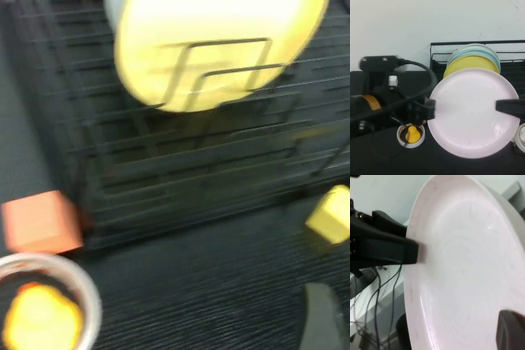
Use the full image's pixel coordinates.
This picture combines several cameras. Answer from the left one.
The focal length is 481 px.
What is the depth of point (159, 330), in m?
0.39
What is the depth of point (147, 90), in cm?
43.3
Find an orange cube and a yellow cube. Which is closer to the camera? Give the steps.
Orange cube: at (41, 221), depth: about 35.9 cm
Yellow cube: at (337, 213), depth: about 46.9 cm
Compare the depths: 35.9 < 46.9
Answer: orange cube
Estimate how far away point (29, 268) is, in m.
0.37
